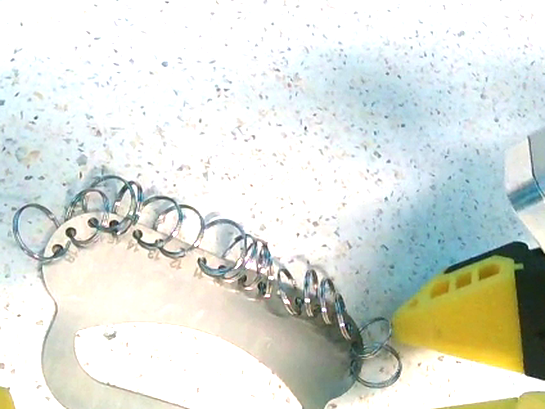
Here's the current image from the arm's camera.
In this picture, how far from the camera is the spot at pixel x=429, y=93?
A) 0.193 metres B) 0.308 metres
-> B
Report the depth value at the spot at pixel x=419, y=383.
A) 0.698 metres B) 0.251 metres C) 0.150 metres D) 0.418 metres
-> B
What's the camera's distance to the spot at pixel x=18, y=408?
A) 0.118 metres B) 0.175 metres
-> B
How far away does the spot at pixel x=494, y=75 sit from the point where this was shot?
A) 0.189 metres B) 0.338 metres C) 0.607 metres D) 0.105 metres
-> B
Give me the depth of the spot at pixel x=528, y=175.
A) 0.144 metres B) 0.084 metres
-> A
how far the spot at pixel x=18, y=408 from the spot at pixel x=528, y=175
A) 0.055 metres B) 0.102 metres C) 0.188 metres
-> C
